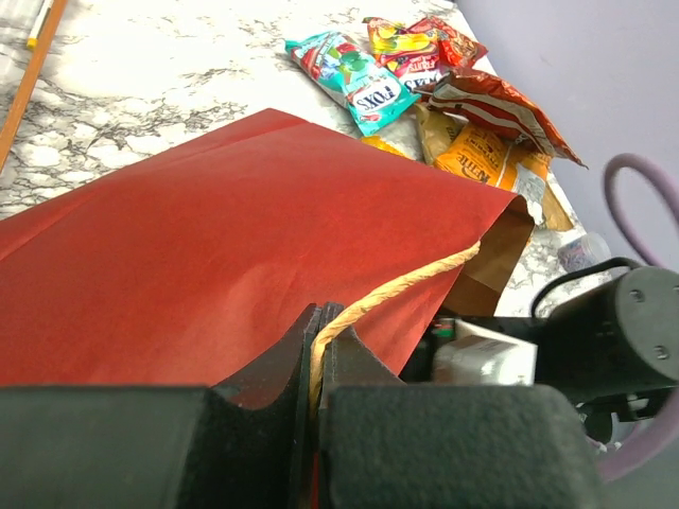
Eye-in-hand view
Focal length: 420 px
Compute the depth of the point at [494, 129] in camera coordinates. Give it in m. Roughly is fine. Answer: About 0.61 m.
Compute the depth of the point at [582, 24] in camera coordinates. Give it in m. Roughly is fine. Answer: About 0.75 m.
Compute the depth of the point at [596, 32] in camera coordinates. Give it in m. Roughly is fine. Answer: About 0.74 m.
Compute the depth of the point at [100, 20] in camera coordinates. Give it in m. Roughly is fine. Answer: About 0.45 m.
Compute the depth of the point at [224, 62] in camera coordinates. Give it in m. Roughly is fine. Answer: About 0.51 m.
